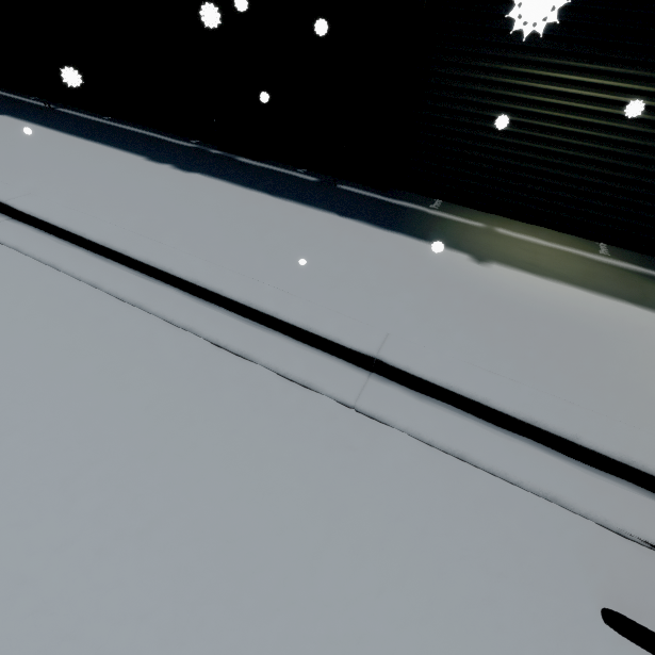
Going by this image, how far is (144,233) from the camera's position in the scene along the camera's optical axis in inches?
159

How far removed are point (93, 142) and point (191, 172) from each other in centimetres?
237

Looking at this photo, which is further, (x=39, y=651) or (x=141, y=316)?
(x=141, y=316)

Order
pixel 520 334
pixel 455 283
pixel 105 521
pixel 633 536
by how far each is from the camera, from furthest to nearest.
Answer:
1. pixel 455 283
2. pixel 520 334
3. pixel 633 536
4. pixel 105 521

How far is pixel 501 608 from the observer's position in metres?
1.90

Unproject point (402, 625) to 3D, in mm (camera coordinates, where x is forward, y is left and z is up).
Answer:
(1812, -394, -1572)

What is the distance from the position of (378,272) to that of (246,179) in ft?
10.6

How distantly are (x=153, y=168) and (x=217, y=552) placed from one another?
19.2ft

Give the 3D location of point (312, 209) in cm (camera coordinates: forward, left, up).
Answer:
(508, 22, 177)

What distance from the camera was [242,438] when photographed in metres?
2.52

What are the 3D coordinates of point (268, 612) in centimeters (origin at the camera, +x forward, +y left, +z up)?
(180, 31, -150)

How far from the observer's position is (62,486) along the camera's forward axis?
215 centimetres

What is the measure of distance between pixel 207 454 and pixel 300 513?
0.77 metres

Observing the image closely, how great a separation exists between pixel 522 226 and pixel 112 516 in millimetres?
6229

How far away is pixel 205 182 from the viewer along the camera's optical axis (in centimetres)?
544

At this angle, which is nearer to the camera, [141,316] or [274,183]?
[141,316]

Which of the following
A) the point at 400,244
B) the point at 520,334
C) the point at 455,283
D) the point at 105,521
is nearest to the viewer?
the point at 105,521

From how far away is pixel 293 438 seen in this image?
2553mm

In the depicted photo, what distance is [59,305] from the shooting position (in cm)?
336

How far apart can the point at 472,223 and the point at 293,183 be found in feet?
9.89

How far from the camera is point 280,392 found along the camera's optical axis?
287 cm

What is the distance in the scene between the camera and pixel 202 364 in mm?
2999

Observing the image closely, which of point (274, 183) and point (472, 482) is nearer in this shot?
point (472, 482)
